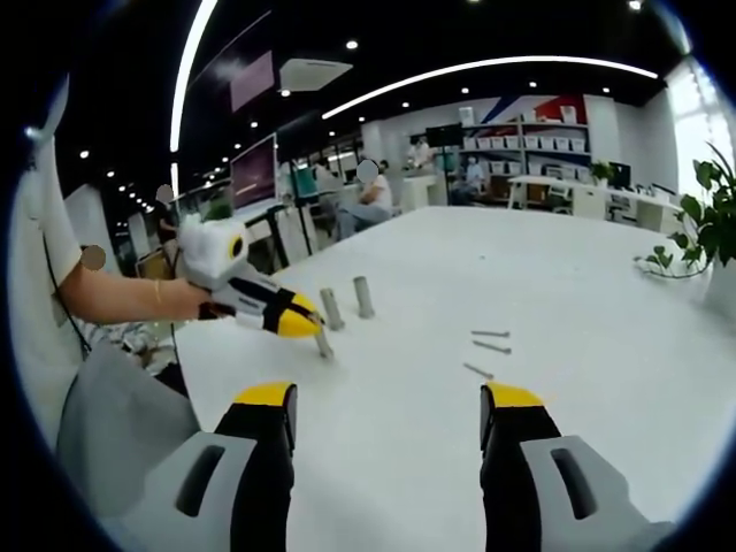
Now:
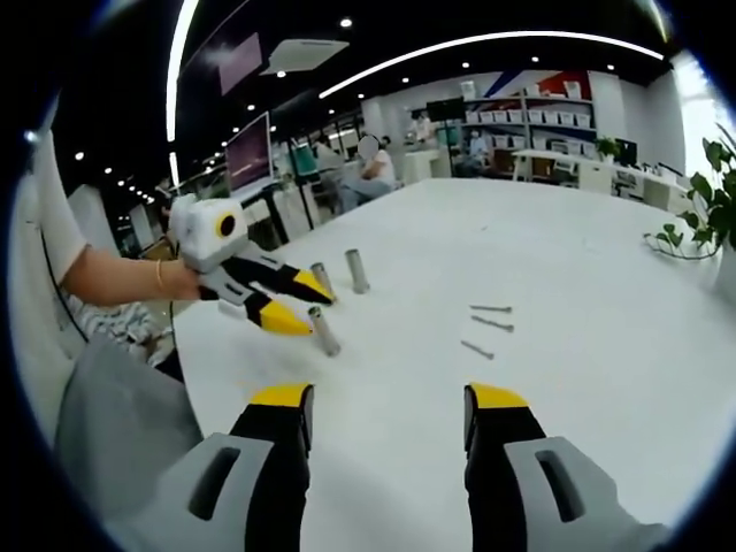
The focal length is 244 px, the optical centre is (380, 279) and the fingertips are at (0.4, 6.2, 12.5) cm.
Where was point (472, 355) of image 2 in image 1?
[473, 376]
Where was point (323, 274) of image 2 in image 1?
[331, 299]
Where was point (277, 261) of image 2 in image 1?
[276, 284]
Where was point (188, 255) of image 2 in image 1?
[198, 273]
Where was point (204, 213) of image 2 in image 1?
[217, 233]
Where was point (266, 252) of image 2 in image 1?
[264, 275]
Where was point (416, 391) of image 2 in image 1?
[421, 410]
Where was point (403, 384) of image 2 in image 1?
[407, 404]
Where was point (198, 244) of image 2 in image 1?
[210, 262]
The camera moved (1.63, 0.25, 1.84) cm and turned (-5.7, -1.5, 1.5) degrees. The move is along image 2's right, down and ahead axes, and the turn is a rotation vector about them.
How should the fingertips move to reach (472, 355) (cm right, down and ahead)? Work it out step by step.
In image 1: (473, 376)
Lens distortion: too large to triangulate
Depth by eye ≈ 22.5 cm
Right of the camera ≈ 9.2 cm
Down from the camera ≈ 7.6 cm
From the fingertips = (right, down, depth) - fingertips = (9.2, 7.6, 22.5) - (0.4, 6.2, 12.5) = (8.8, 1.4, 10.0) cm
Between the fingers? no
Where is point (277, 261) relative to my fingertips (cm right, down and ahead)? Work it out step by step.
In image 1: (276, 284)
Lens distortion: too large to triangulate
Depth by eye ≈ 26.0 cm
Right of the camera ≈ -11.7 cm
Down from the camera ≈ -2.1 cm
From the fingertips = (right, down, depth) - fingertips = (-11.7, -2.1, 26.0) - (0.4, 6.2, 12.5) = (-12.1, -8.3, 13.5) cm
Between the fingers? no
